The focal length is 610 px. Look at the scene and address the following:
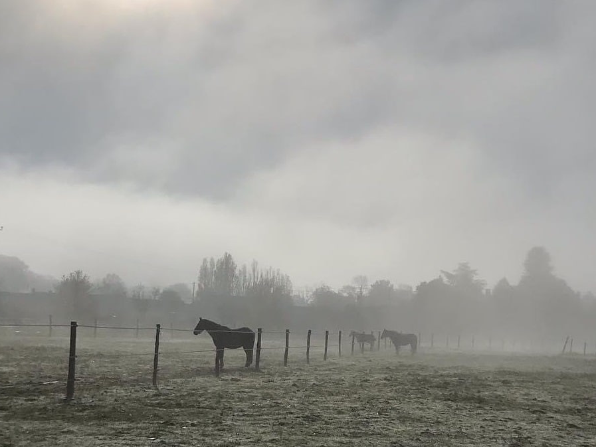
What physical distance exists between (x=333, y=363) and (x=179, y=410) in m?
14.3

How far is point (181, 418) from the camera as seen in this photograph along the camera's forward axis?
10534 mm

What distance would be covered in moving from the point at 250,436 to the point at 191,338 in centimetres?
4588

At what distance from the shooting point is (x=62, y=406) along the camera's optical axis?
36.9ft

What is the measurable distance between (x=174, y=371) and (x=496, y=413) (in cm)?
998

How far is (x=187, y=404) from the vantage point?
12011 mm

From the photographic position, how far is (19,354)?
22.9 metres

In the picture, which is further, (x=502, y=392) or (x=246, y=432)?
(x=502, y=392)

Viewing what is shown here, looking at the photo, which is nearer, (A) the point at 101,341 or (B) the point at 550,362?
(B) the point at 550,362

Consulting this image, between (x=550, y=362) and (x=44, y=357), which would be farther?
(x=550, y=362)

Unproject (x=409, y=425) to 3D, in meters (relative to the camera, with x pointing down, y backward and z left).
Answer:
(3.53, -10.57, -1.95)

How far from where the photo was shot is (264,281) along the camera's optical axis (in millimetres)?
80072

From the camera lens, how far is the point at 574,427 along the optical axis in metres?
10.8

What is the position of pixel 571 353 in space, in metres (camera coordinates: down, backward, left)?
(10.44, -47.64, -21.93)

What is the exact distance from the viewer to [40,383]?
1430cm

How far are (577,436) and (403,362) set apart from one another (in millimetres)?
17994

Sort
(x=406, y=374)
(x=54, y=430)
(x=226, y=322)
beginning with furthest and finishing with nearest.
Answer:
(x=226, y=322)
(x=406, y=374)
(x=54, y=430)

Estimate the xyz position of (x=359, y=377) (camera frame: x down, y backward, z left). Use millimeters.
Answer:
(4768, -18847, -1924)

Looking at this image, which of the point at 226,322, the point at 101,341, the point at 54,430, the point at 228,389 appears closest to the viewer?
the point at 54,430

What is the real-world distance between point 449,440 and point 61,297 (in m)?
59.0

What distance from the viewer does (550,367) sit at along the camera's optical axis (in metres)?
27.3

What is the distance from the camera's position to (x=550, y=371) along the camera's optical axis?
24413 millimetres

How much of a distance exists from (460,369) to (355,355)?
10941mm
